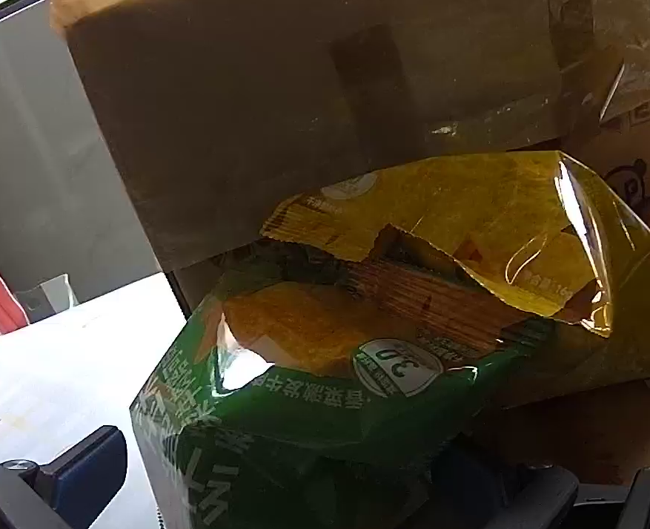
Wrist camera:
(1) Where along the depth axis is the spot at pixel (251, 27), counting from the camera?
Solution: About 7.8 inches
(2) Quick one: depth of the spot at pixel (233, 167)?
Solution: About 8.6 inches
(3) How much further from the lens than the spot at pixel (370, 380) is the spot at pixel (29, 165)?
Solution: About 46.0 inches
(4) Depth estimate for the spot at pixel (225, 511), please.
Solution: About 4.3 inches
(5) The spot at pixel (225, 511) from the spot at pixel (251, 27), distance?
Solution: About 6.7 inches
